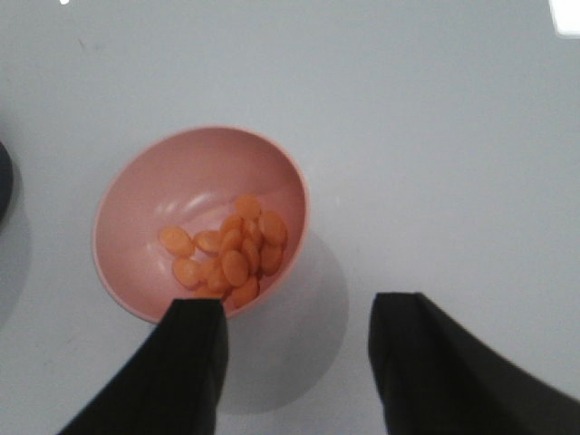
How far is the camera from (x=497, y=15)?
38.8cm

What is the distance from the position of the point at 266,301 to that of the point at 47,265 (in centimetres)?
17.0

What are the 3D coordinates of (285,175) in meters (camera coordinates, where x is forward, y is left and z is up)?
(0.298, 0.001, 0.021)

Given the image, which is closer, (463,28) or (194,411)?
(194,411)

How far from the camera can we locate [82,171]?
371 mm

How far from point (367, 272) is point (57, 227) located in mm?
240

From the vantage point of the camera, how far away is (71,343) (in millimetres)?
310

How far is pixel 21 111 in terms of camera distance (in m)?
0.408

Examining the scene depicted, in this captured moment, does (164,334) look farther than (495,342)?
No

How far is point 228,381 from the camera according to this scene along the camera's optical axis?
0.286 m

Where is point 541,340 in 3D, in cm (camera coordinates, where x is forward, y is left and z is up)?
(27.3, -15.4, -8.1)

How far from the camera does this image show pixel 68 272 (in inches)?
13.12

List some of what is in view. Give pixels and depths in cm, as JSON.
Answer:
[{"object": "ham", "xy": [230, 254], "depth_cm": 30.3}]

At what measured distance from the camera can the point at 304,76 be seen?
384mm

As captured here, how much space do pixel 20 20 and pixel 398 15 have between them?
1.252 ft

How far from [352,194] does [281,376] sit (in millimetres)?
136

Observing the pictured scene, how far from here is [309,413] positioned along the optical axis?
273 mm

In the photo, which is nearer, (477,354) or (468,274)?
(477,354)
